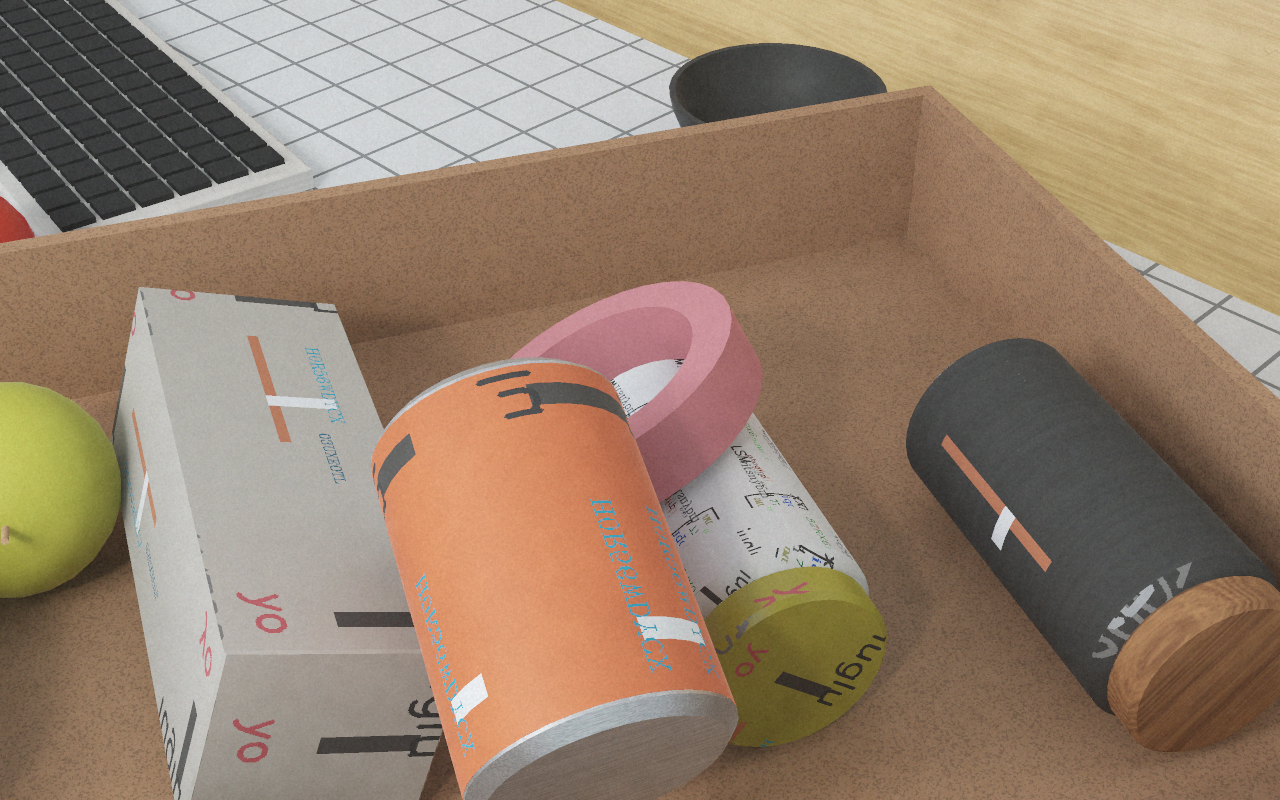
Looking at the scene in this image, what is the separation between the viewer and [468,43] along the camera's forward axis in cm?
96.1

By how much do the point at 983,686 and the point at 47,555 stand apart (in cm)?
31.4

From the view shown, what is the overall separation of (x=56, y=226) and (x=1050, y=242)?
442mm

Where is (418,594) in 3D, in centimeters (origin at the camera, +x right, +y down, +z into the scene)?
(-5.8, 5.1, 44.4)

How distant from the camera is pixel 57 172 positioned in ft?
2.665

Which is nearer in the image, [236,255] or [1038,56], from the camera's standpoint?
[236,255]

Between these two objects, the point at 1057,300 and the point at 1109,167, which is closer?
the point at 1057,300

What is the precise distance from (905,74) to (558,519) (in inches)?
26.68

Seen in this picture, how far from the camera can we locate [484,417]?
0.447 meters

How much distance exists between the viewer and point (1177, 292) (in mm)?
757

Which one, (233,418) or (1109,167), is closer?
(233,418)

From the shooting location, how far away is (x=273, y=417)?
0.550m

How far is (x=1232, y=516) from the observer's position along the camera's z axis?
0.593 meters

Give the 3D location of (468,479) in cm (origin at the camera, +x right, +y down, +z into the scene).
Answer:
(-4.5, 2.1, 43.9)

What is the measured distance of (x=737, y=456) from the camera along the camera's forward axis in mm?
547

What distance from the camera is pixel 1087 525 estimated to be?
0.532m

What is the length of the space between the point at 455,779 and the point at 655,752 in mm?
119
